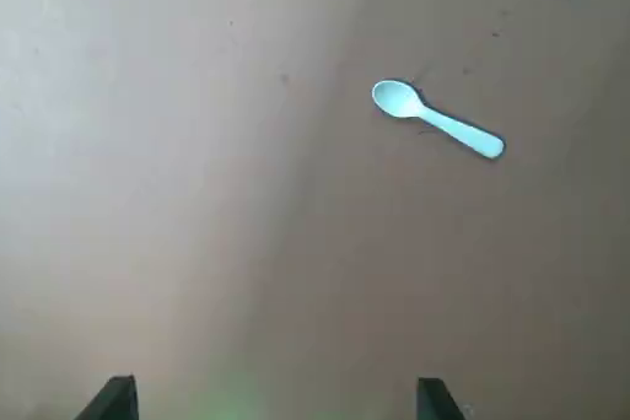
### Give the vertical distance between the gripper's pointing direction and the spoon in the hand-mounted camera view. Give it in cm.
Up 11.7 centimeters.

### So is the spoon left of the fingers, or right of them?
Right.

### Forward gap along the approach axis between gripper tips and the spoon in cm?
35.7 centimeters.

